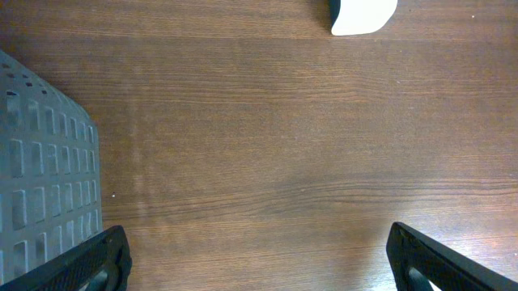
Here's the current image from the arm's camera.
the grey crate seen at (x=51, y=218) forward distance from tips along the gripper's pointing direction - 10.6 cm
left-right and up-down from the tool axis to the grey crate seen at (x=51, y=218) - 18.3 cm to the left / 8.6 cm down
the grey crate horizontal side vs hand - left
